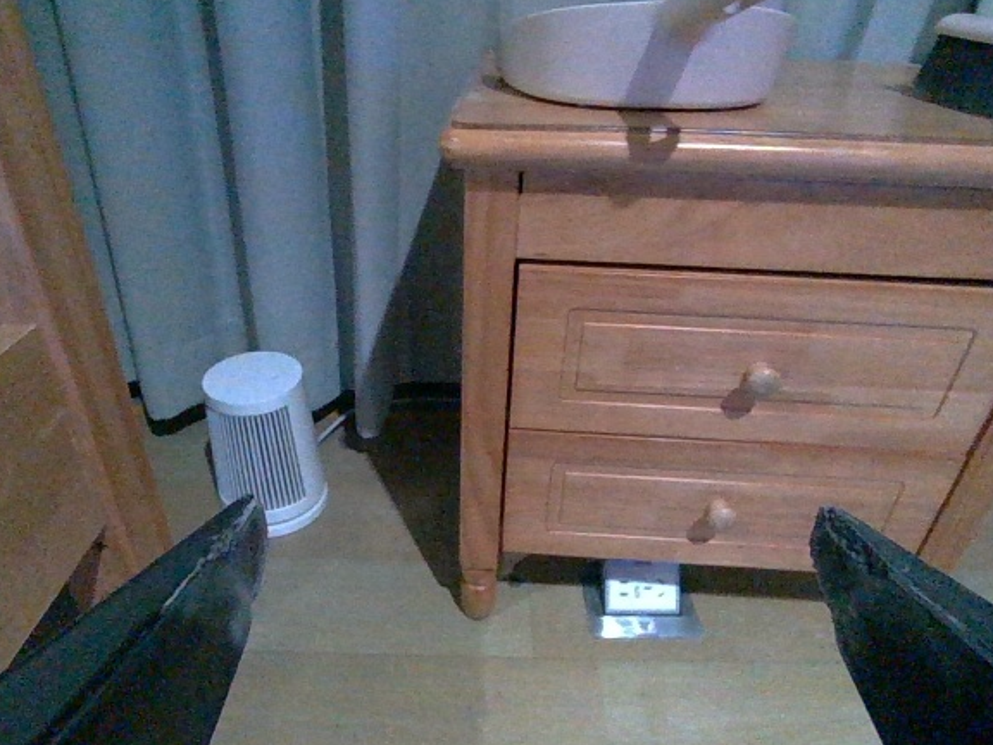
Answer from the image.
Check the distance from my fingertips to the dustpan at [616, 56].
43.2 cm
